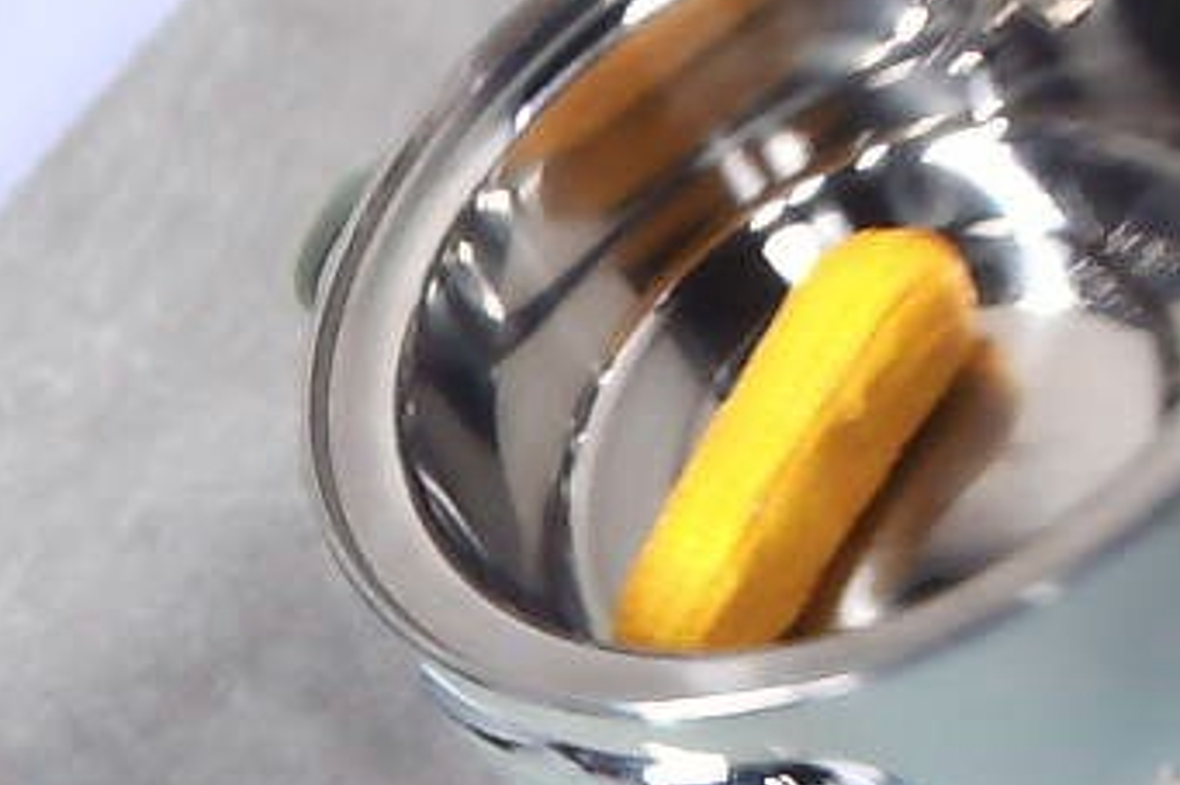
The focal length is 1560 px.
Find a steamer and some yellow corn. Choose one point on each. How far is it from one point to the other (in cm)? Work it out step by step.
Steamer: pixel (1119, 724), depth ≈ 28.1 cm
Yellow corn: pixel (811, 430), depth ≈ 35.9 cm
Difference across the image ≈ 7.5 cm
Depth difference = 35.9 − 28.1 = 7.8 cm
Total distance = √(difference across the image² + depth difference²) = √(7.5² + 7.8²) = 10.8 cm
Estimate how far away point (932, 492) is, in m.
0.39
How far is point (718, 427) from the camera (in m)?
0.37
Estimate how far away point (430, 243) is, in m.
0.39
